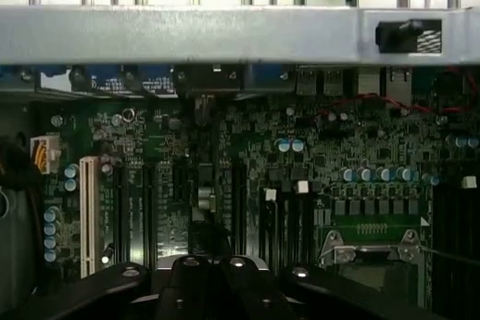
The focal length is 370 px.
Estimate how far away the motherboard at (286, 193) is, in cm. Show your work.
Real size ≈ 28.8 cm
Endpoints: (46, 205), (473, 185)
Size in pixels = √((473 − 46)² + (205 − 185)²) = 427 px
Distance = focal length × real size / size in pixels = 370 × 28.8 / 427 = 25.0 cm
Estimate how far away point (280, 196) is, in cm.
24.5
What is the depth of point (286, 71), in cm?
14.5
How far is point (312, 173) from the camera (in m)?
0.255
